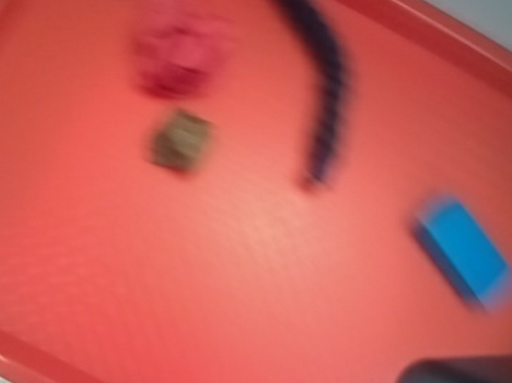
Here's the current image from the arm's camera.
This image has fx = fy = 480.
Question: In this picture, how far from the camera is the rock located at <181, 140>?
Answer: approximately 0.254 meters

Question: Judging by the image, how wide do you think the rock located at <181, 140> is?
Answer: approximately 0.028 meters

